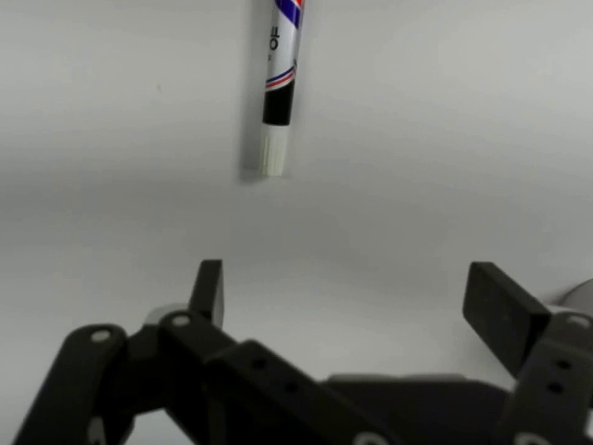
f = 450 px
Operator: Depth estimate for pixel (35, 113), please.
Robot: 25.5cm
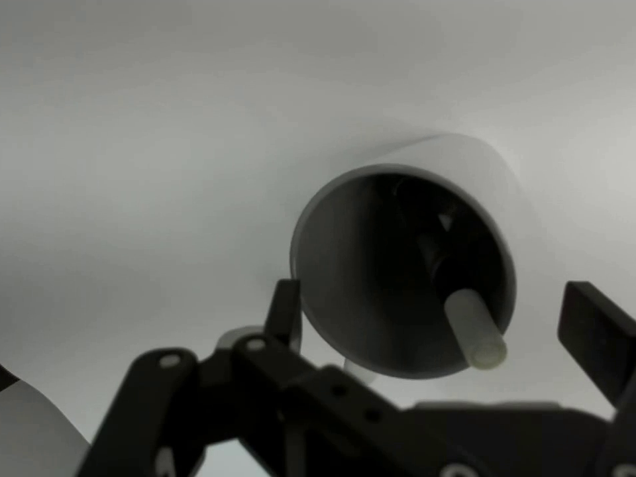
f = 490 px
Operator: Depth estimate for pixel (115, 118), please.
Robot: 38.0cm
